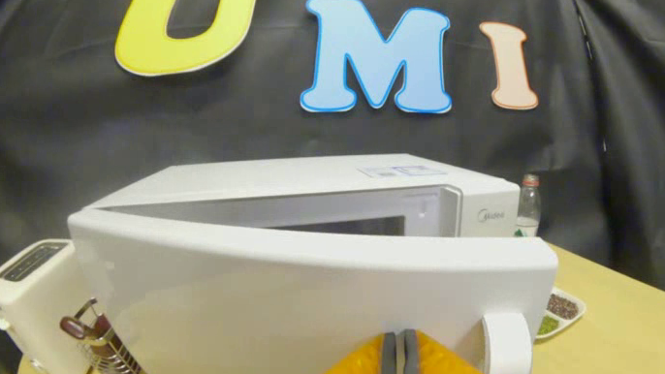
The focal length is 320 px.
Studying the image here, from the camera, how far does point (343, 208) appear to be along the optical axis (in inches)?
10.39

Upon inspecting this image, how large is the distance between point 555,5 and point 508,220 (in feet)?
3.757

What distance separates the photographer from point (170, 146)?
1.807 ft

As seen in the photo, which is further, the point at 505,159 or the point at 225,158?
the point at 505,159

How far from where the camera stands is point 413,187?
274 mm

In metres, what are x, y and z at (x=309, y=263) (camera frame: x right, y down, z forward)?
(-0.011, 0.038, 0.133)

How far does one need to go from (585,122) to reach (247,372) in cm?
115.3

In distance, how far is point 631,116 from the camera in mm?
643

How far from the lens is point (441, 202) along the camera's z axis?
0.911 feet

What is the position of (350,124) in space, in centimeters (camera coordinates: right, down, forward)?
(3.5, -14.9, 64.1)

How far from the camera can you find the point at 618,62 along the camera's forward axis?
0.654 m

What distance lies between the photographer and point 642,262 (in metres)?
0.587

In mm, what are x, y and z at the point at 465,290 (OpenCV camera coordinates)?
(59, 54, 124)

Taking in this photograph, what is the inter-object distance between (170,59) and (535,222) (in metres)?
0.818

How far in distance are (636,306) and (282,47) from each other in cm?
90.6

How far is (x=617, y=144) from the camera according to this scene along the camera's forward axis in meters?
0.705

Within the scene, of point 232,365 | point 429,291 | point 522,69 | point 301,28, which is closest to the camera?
point 429,291

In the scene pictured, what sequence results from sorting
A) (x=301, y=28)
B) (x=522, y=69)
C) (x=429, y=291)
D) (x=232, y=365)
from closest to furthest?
1. (x=429, y=291)
2. (x=232, y=365)
3. (x=301, y=28)
4. (x=522, y=69)

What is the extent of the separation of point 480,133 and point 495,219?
52.0 cm

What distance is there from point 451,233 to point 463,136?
513 millimetres

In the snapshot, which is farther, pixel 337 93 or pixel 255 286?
pixel 337 93

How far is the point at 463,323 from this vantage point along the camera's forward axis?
4.98 inches

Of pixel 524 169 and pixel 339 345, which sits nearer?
pixel 339 345
